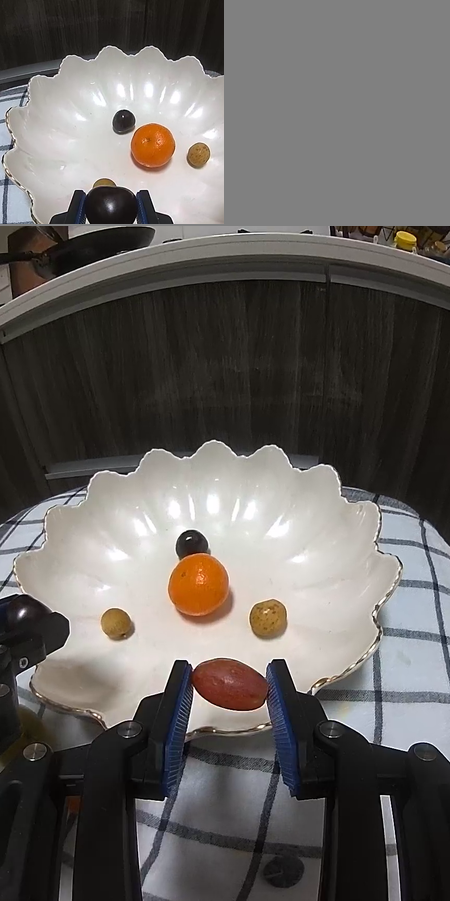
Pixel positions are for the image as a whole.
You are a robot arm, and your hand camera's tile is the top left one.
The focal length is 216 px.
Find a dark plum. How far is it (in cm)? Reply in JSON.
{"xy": [111, 210], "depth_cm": 10.5}
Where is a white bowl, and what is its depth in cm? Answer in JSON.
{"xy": [183, 100], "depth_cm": 29.1}
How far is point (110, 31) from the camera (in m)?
0.476
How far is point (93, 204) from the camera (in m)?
0.108
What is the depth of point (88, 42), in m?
0.489
